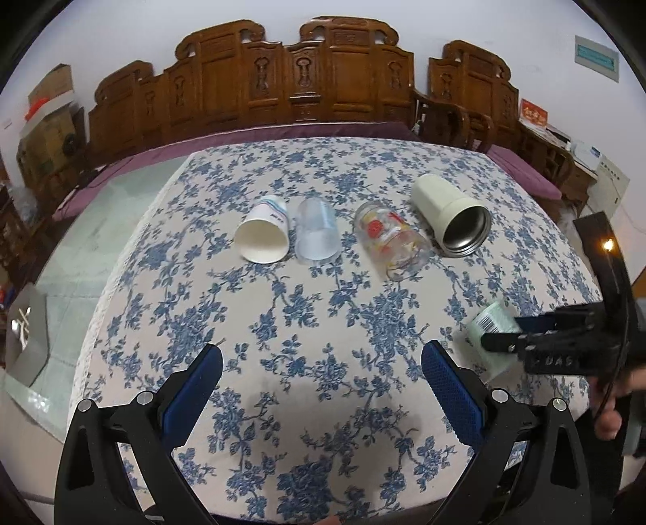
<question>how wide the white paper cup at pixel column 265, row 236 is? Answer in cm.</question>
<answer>About 6.7 cm across.</answer>
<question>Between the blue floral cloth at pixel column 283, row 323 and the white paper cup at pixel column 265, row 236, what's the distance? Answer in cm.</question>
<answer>The distance is about 11.0 cm.</answer>
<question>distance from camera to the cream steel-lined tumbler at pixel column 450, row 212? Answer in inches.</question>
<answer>Close to 11.3 in.</answer>
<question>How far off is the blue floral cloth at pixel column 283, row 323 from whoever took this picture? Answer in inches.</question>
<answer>Estimated at 10.6 in.</answer>
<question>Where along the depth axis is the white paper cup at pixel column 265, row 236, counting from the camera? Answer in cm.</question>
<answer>The camera is 30.2 cm from the white paper cup at pixel column 265, row 236.</answer>
